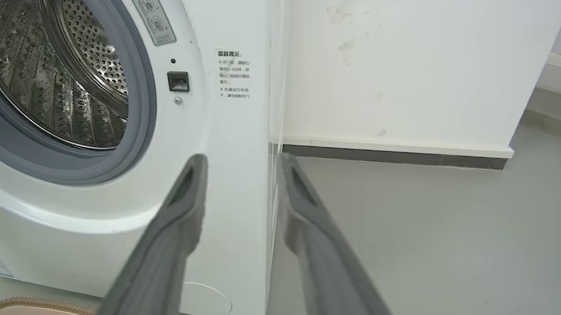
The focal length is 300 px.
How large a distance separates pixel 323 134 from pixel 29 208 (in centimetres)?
80.3

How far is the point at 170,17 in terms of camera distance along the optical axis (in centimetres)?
27.8

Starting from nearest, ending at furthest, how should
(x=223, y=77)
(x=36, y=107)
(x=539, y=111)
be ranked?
(x=223, y=77), (x=36, y=107), (x=539, y=111)

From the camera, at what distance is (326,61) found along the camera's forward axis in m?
0.88

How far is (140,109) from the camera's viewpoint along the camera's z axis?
1.101 ft

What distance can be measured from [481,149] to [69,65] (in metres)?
1.16

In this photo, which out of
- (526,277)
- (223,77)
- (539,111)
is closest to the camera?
(223,77)

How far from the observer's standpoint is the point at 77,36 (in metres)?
0.67

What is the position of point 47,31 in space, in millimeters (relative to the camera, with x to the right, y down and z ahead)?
(-537, -293, 617)

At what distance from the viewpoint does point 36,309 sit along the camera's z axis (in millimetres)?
434

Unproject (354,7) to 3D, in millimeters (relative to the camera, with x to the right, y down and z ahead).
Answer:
(186, -384, 789)

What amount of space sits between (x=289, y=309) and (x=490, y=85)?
2.554 ft

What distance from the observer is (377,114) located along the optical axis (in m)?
0.95

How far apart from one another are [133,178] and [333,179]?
2.210 ft

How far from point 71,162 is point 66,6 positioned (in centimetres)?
45.6

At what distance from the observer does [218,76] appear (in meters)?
0.29

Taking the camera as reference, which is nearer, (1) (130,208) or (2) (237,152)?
(2) (237,152)

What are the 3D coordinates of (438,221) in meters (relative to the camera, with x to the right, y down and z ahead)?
(0.400, 0.162, 0.840)

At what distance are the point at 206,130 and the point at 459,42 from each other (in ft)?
2.53

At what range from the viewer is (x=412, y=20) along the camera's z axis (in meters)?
0.80

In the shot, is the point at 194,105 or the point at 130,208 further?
the point at 130,208

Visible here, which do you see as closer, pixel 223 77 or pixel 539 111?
pixel 223 77

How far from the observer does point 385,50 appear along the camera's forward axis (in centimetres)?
84.5
